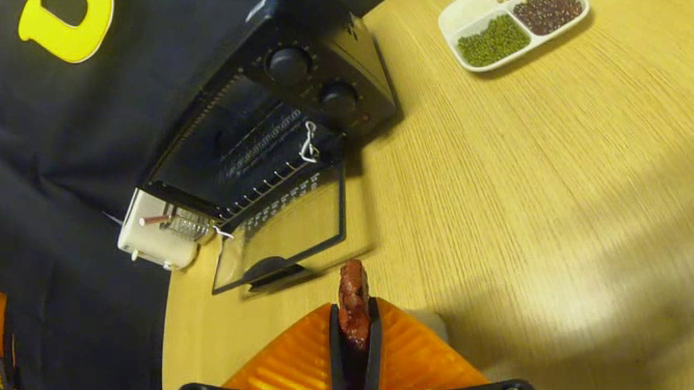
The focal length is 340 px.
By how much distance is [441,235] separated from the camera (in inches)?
10.41

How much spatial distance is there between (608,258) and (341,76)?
0.949 feet

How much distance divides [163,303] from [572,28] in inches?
55.31

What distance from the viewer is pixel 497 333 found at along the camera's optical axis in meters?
0.19

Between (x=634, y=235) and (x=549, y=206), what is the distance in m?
0.07

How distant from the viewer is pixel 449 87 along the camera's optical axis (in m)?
0.33

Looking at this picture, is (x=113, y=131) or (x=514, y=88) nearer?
(x=514, y=88)

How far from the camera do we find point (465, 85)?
1.024 ft

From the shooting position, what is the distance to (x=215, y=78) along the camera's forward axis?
28.4 centimetres

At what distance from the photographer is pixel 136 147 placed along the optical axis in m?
0.78

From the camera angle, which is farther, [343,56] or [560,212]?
[343,56]

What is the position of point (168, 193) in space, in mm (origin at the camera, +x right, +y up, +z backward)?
(-237, -2, -402)

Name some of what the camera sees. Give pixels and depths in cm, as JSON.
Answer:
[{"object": "black electric oven", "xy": [292, 99], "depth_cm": 32.8}]

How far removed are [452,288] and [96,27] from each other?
87.4 centimetres

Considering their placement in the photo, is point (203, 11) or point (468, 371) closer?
point (468, 371)

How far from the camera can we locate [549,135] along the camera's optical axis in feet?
0.73

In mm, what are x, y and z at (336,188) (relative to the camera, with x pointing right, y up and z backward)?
(-11, 8, -345)

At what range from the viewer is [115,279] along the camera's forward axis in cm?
102.8
